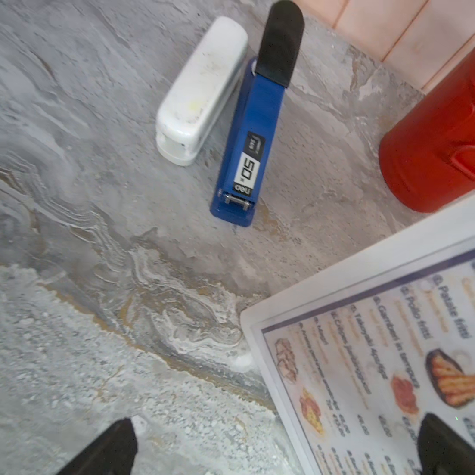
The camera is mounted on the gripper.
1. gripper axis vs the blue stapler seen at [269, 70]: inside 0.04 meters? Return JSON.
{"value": false}
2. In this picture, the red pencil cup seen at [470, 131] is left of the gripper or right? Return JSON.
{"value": "right"}
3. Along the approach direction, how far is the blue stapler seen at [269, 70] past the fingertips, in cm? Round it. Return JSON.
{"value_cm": 17}
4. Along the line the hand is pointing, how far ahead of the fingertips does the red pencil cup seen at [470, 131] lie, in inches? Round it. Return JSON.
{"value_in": 6}
